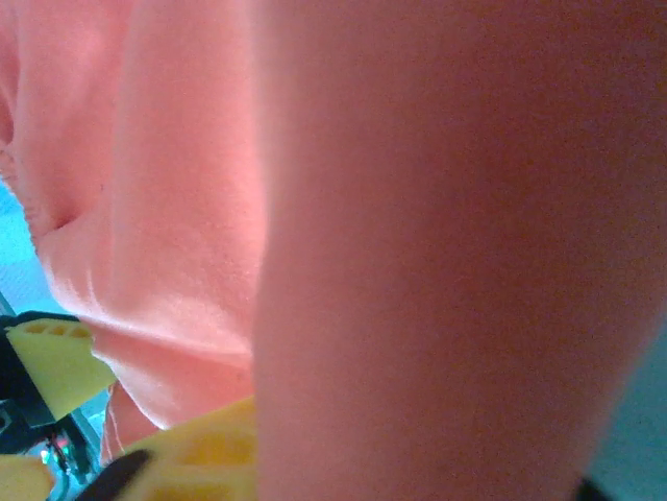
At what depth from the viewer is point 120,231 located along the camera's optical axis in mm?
124

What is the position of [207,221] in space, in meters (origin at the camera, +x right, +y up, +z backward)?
(-0.031, 0.008, -0.104)

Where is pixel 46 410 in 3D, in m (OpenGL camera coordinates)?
(-0.157, -0.088, -0.226)

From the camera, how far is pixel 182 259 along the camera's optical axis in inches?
4.35

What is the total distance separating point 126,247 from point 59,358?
138 mm

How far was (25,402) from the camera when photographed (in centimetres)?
22.4

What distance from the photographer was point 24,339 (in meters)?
0.21

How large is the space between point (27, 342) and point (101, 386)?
0.143 ft

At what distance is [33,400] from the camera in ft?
0.73

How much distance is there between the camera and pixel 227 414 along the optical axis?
0.07m

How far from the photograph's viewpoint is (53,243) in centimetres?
16.9

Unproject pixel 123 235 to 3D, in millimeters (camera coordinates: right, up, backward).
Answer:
(-62, 5, -123)

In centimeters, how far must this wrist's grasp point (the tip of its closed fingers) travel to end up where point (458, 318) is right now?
4.6

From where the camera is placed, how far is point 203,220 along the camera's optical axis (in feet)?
0.34

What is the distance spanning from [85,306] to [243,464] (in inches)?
4.58

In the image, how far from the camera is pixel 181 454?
0.210 feet

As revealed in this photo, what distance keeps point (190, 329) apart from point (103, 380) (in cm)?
14.2
